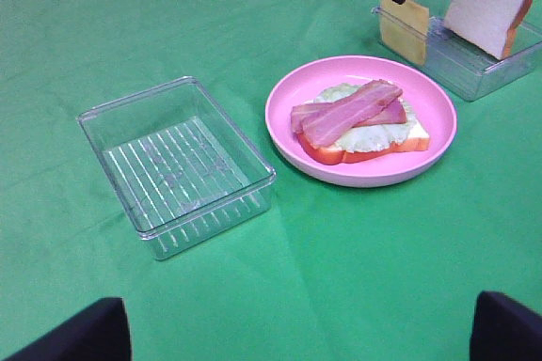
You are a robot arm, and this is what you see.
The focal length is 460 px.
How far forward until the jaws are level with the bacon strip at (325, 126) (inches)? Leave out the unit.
15.3
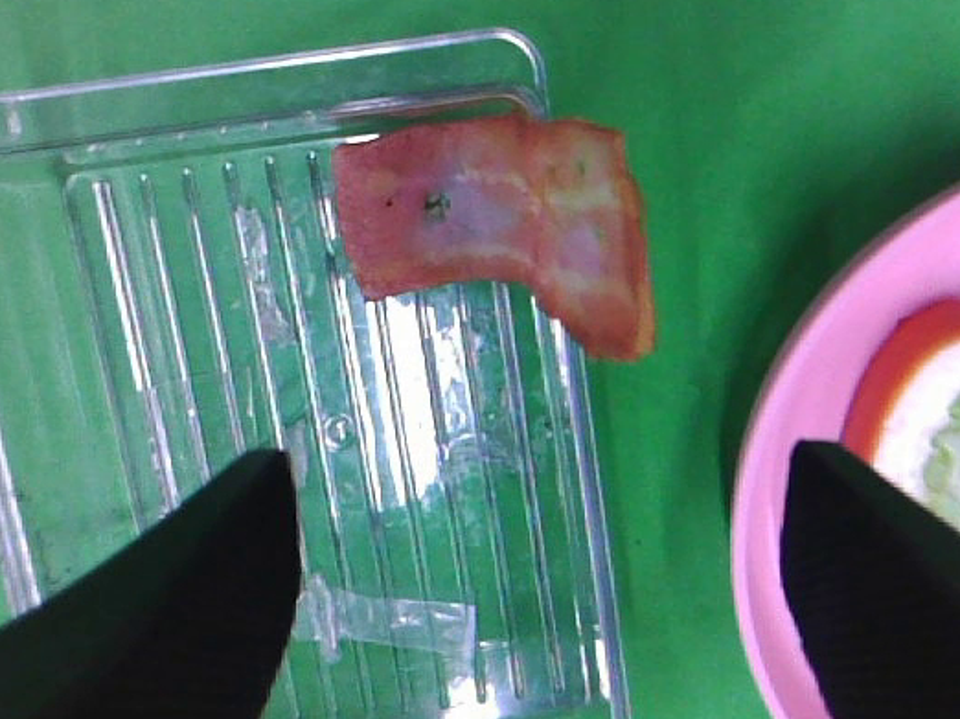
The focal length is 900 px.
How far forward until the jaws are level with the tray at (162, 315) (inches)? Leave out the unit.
4.9
